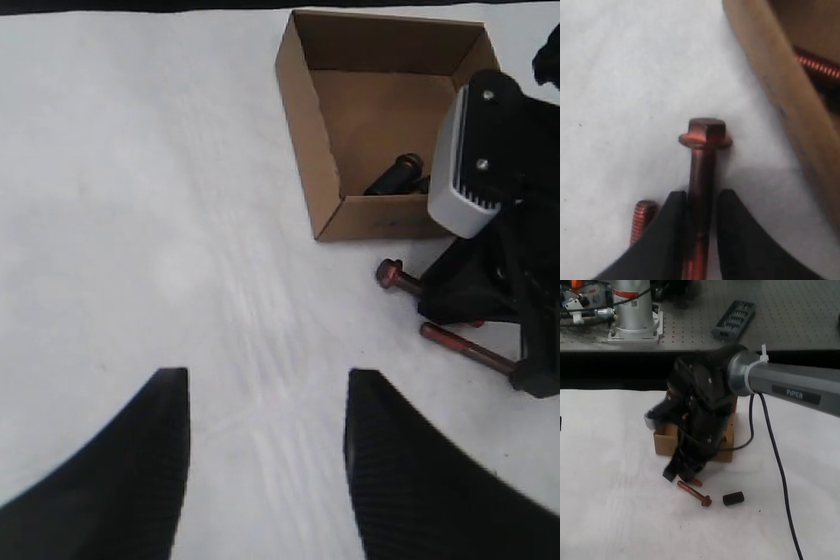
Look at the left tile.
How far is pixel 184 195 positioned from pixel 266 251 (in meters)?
0.062

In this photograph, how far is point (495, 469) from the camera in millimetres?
341

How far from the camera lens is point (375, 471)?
0.097 m

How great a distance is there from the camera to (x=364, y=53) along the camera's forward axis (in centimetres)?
42.2

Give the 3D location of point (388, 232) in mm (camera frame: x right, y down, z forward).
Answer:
(70, -31, 372)

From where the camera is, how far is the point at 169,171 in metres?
0.361

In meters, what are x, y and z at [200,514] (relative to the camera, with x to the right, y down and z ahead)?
(-0.040, 0.116, 0.290)

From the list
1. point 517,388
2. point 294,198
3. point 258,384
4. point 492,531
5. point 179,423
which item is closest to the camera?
point 492,531

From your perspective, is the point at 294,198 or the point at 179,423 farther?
the point at 294,198

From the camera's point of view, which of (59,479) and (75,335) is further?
(75,335)

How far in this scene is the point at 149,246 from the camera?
0.338 metres

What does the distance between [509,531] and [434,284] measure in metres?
0.277

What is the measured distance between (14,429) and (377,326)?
0.208m

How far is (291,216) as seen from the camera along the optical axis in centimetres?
37.2

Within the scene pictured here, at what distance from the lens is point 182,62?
398 mm

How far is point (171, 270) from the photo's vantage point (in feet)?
1.102

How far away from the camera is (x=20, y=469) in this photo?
0.277 m

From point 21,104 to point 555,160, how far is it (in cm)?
30.3

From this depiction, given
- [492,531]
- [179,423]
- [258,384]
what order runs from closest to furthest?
1. [492,531]
2. [179,423]
3. [258,384]

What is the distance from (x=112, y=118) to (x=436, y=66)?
0.827 feet

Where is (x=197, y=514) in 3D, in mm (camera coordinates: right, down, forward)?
(-41, 115, 290)

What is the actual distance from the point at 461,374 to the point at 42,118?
0.992 feet

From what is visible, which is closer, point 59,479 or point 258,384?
point 59,479
